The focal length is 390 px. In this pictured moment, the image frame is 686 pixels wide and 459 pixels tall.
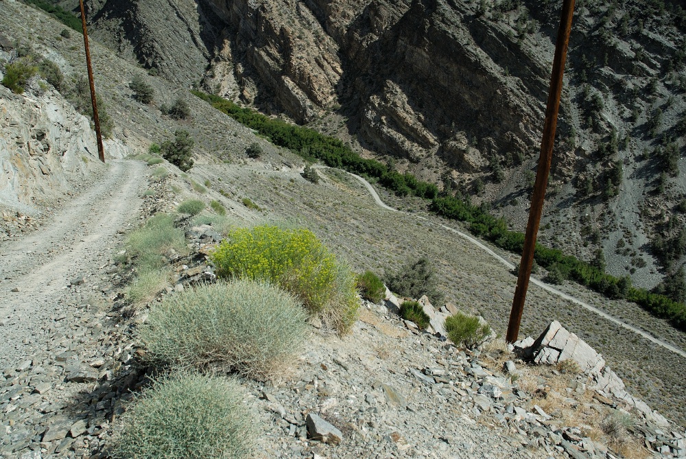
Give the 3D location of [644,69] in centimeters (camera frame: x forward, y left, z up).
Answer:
(4419, -3456, 1832)

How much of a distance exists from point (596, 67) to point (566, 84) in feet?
12.1

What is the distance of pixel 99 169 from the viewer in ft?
51.7

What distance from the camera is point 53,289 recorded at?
6.04 meters

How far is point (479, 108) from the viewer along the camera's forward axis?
1939 inches

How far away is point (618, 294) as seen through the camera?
28.5 m

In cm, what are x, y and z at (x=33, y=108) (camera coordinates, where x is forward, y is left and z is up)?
(1184, 949, 371)

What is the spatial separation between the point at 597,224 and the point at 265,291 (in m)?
41.8

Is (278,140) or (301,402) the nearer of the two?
(301,402)

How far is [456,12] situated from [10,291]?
5786 cm

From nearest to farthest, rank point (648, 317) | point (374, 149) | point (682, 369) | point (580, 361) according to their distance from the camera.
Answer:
point (580, 361) < point (682, 369) < point (648, 317) < point (374, 149)

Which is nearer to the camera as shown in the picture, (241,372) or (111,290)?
(241,372)

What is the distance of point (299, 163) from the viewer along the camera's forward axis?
40500 millimetres

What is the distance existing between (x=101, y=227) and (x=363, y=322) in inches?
276

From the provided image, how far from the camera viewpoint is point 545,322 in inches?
845

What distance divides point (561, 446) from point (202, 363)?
4138mm

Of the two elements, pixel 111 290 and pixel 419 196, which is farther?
pixel 419 196

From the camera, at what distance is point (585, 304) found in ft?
87.2

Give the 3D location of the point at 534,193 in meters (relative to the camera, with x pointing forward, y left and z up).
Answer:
(7.77, -3.85, 0.72)

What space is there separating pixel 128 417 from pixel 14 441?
1.21 metres

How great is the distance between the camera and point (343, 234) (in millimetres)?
24156

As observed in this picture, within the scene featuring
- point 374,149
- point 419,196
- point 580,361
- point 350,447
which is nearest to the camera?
point 350,447

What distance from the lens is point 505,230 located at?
3809 cm
